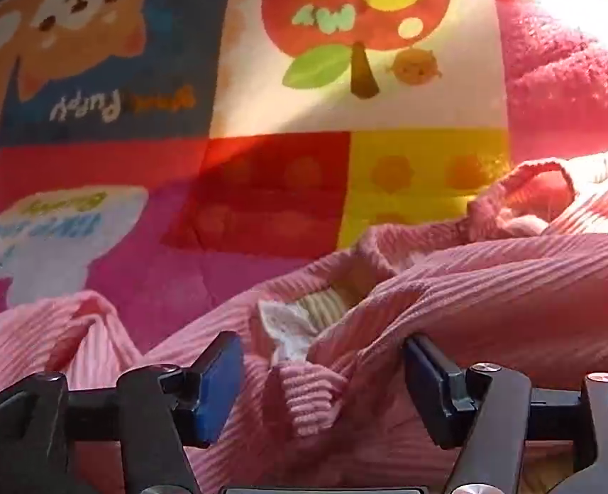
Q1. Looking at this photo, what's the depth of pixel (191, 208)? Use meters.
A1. 0.306

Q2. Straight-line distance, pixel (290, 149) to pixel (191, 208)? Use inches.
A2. 2.8

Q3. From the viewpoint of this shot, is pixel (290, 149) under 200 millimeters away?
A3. No.

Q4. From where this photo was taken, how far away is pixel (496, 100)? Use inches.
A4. 11.7

